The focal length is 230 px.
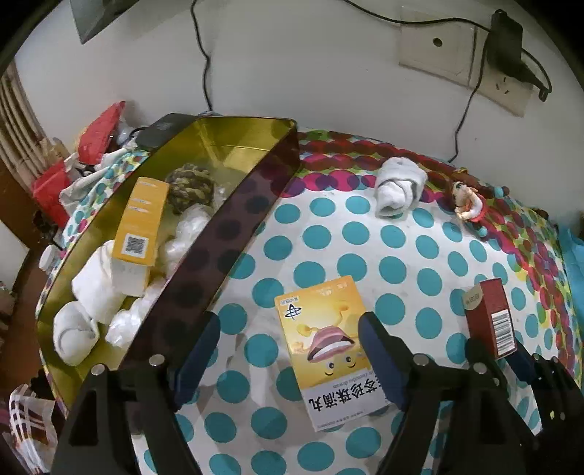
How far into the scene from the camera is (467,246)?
164 millimetres

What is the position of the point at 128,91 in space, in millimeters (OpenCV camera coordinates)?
(-387, -391, 330)

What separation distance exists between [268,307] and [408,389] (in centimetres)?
11.6

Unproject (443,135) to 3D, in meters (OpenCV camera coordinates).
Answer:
(0.195, -0.148, 0.204)

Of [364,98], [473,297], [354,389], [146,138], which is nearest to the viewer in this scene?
[354,389]

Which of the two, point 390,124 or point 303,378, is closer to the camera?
point 303,378

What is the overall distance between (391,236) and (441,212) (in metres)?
0.071

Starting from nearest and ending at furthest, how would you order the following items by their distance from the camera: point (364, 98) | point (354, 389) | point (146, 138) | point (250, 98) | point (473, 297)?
point (354, 389) < point (473, 297) < point (364, 98) < point (250, 98) < point (146, 138)

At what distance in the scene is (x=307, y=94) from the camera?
25.1cm

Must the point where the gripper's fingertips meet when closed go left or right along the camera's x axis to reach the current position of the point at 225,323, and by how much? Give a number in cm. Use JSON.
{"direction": "left", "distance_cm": 4.7}

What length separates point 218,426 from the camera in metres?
0.116

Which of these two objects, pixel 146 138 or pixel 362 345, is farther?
pixel 146 138

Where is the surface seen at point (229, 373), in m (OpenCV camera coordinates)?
(-0.042, 0.085, 0.137)

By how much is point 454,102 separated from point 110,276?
15.23 inches

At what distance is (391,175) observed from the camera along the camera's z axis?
0.579ft

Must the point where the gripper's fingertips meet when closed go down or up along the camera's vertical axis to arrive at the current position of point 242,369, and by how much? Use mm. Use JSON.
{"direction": "down", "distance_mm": 46}

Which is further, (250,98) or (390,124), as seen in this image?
(250,98)

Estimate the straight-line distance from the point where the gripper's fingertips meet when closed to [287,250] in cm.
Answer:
6.6

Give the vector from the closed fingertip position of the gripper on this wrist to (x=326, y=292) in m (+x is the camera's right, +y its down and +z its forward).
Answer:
(0.023, -0.011, 0.001)

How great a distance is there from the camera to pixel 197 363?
0.082 m

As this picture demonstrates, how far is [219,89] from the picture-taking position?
0.288 m

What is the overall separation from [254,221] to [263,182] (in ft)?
0.112

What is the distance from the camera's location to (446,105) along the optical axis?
0.170m

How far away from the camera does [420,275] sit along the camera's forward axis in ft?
0.520

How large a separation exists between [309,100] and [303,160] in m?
0.104

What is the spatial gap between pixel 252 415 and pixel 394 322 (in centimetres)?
11.9

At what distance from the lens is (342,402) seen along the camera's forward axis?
0.317 feet
